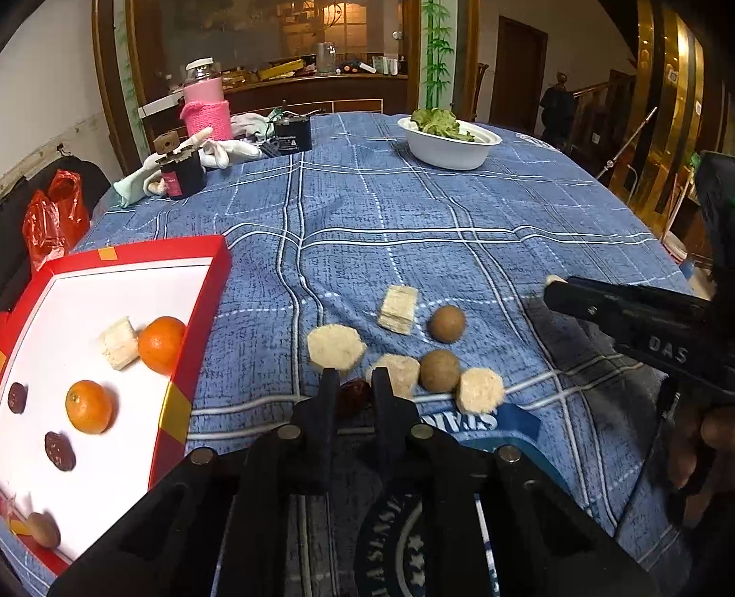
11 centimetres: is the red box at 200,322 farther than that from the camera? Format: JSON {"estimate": true}
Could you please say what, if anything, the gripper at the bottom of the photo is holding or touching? A dark red, date-like item between its fingertips
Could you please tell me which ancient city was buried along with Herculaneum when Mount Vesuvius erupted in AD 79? The city of Pompeii was buried along with Herculaneum in that eruption.
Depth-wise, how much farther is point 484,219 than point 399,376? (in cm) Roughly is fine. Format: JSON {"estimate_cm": 13}
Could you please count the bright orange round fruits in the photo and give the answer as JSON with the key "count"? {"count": 2}
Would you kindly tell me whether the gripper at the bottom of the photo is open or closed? Slightly open
